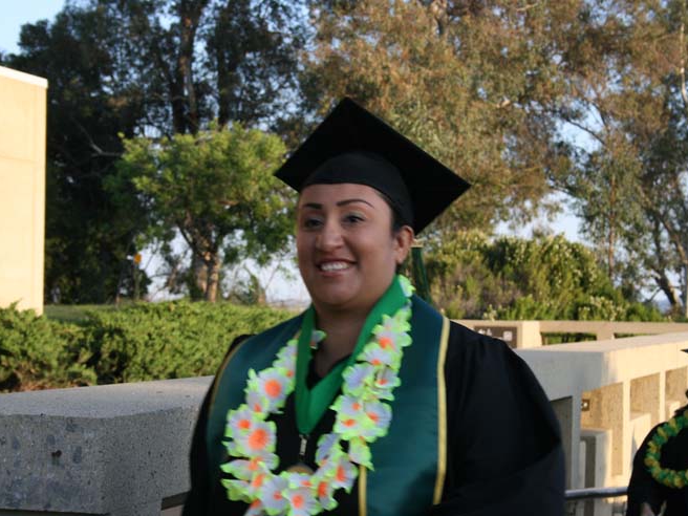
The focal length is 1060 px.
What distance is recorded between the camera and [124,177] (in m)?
26.5

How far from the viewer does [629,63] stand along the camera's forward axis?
31513 millimetres

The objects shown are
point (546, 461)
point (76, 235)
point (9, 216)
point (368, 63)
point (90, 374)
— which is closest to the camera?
point (546, 461)

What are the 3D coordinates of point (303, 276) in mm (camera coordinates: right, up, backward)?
(-90, -41, -2364)

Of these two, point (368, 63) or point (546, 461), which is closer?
point (546, 461)

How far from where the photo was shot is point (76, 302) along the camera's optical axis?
31.2 meters

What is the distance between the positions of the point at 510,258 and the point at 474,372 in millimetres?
18159

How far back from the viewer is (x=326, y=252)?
7.52 feet

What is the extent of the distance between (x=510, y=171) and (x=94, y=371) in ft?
72.2

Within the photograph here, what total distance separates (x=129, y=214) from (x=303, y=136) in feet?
18.1

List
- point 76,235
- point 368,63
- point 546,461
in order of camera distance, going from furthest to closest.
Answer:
point 76,235 > point 368,63 > point 546,461

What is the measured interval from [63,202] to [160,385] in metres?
28.1

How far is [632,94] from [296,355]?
31350mm

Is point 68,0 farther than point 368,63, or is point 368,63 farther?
point 68,0

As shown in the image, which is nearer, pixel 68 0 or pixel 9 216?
pixel 9 216

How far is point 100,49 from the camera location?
32263mm

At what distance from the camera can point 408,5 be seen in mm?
26788

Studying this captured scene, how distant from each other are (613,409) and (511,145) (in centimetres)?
2640

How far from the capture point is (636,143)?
34.7m

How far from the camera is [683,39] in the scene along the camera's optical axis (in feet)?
108

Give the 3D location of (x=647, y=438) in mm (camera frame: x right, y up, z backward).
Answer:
(1554, -926, -5421)

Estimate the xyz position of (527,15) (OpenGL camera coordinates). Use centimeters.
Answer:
(525, 696, -3039)

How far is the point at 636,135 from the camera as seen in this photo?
34538 millimetres
